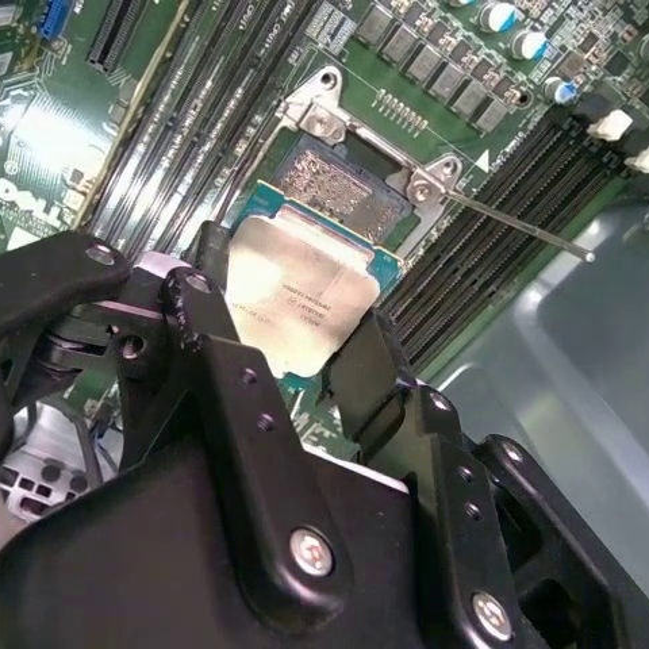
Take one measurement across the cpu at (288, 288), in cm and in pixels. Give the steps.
Actual span ≈ 4.1 cm
Endpoints: (229, 254), (354, 326)
Span in the image = sqrt((354 - 229)^2 + (326 - 254)^2) = 144 px
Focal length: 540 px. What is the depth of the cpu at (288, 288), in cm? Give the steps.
Depth = focal length * actual span / span in the image = 540 * 4.1 / 144 = 15.4 cm
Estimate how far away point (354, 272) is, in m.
0.142
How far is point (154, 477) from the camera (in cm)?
6.9
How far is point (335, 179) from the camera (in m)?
0.201
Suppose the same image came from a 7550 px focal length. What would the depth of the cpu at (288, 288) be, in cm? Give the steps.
Depth = focal length * actual span / span in the image = 7550 * 4.1 / 144 = 215.0 cm
